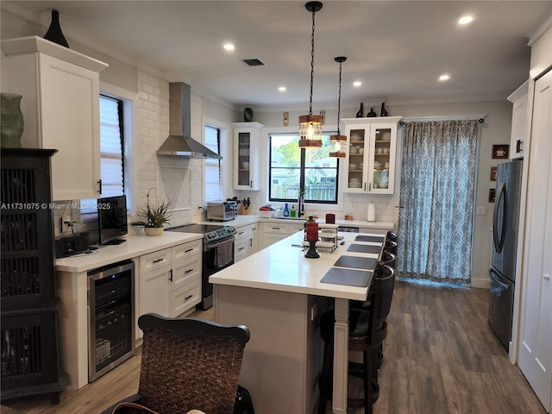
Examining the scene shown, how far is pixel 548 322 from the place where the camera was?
245 centimetres

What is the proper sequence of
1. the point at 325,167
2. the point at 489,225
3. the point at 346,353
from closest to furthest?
1. the point at 346,353
2. the point at 489,225
3. the point at 325,167

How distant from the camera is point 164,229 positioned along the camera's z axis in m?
4.31

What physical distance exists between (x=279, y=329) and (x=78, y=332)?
58.2 inches

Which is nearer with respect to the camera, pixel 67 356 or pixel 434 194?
pixel 67 356

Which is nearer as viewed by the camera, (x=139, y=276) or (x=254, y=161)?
(x=139, y=276)

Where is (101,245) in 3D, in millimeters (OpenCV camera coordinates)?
(-1574, 346, 3127)

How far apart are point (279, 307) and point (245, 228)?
324cm

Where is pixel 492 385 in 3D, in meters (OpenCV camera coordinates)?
(1.67, 1.38, 2.68)

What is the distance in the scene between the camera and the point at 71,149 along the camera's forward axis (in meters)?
2.65

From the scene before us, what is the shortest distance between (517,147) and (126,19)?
3.71m

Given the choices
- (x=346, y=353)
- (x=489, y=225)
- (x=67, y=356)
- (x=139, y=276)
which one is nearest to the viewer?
(x=346, y=353)

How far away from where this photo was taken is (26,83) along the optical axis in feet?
7.98

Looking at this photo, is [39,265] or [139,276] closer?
[39,265]

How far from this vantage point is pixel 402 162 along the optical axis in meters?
5.38

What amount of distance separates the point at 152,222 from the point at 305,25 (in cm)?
247

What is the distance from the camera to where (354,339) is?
2.18 m

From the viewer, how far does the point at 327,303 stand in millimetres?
2715

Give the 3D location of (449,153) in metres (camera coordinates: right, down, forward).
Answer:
(2.56, -0.79, 5.12)

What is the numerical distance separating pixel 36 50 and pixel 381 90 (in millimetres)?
4036

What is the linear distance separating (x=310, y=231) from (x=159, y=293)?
5.31 ft

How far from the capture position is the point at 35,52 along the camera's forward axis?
7.84ft

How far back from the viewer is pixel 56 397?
2365mm
